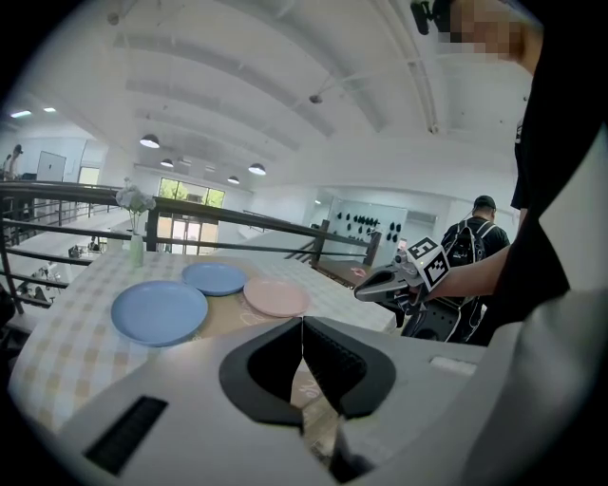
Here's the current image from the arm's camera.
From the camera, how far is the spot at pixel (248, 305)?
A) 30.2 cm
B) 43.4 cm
B
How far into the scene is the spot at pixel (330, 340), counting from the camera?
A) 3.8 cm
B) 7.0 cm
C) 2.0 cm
B
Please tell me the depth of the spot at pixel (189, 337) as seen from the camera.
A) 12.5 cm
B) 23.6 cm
B
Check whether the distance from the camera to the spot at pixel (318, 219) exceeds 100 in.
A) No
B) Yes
B
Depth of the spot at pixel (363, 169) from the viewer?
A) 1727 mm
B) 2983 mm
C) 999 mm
B
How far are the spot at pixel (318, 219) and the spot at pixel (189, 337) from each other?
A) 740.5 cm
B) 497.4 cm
B
